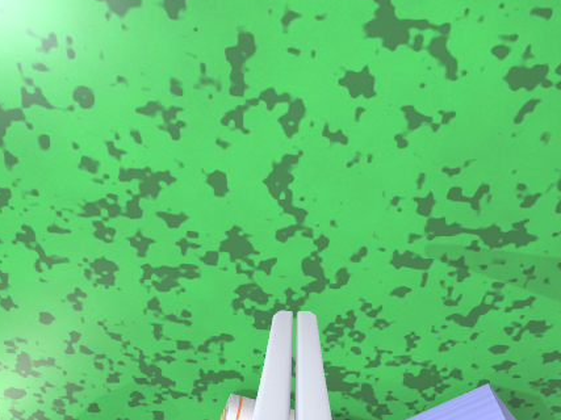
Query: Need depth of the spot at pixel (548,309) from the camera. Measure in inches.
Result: 6.2 in.
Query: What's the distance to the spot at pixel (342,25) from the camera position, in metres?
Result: Depth: 0.112 m.
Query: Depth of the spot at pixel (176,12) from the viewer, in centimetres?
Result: The camera is 11.5 cm from the spot at pixel (176,12).
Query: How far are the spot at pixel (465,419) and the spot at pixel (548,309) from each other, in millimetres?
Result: Around 65 mm.
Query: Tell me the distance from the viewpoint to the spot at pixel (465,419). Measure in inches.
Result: 6.9 in, roughly.
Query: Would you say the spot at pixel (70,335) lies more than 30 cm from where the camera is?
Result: no
